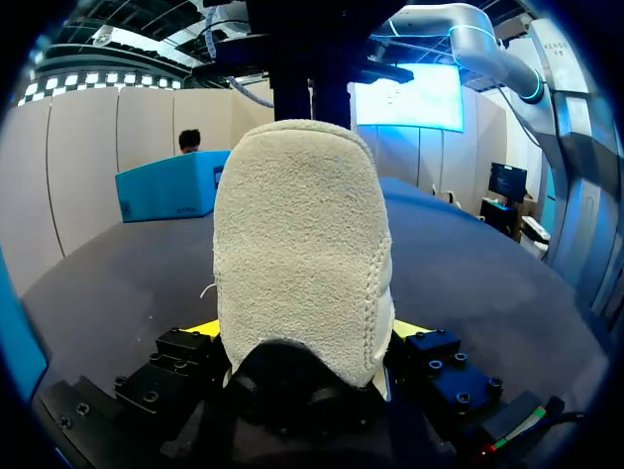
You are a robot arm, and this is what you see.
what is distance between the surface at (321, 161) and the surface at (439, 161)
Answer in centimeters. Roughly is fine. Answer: 234
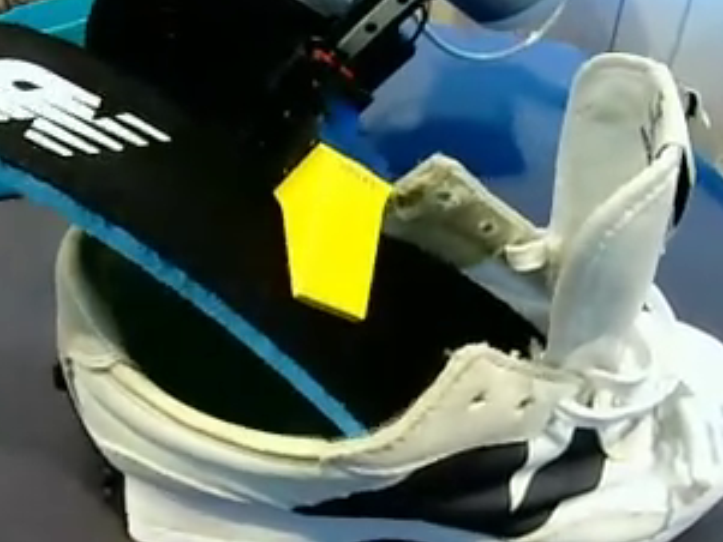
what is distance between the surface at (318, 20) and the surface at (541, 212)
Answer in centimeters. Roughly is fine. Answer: 26
